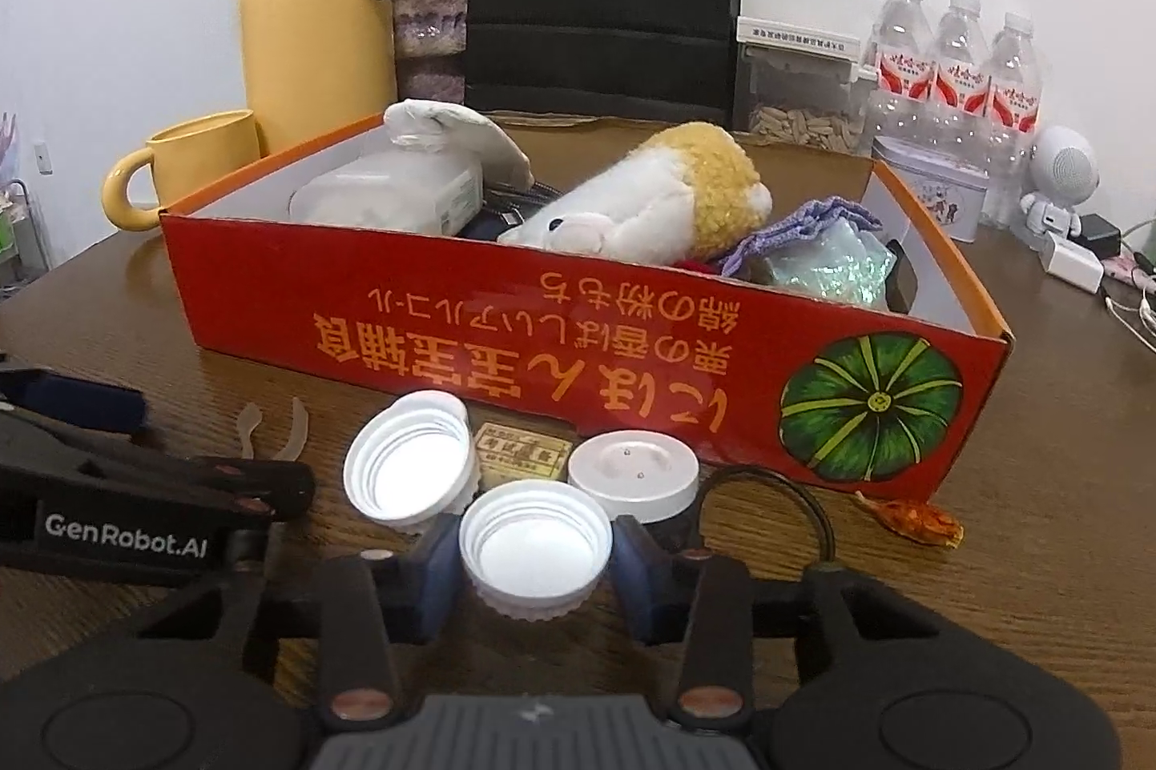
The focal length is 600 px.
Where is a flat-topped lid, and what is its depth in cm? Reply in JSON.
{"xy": [634, 474], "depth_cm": 17.8}
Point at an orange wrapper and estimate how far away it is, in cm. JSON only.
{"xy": [918, 517], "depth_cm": 16.3}
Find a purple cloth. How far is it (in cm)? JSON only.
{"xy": [805, 233], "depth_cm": 23.1}
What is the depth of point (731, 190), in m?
0.230
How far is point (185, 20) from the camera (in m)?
0.729
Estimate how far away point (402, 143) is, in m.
0.284
